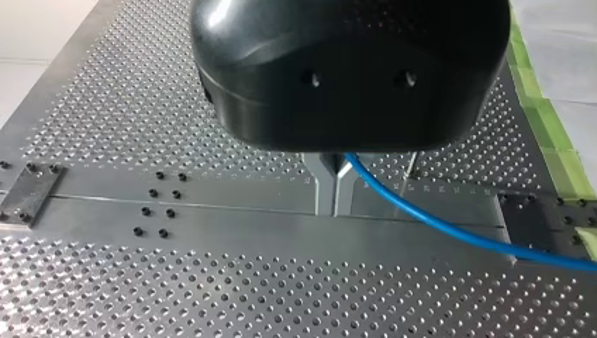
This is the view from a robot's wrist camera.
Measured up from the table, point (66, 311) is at 0 mm.
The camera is 435 mm above the table.
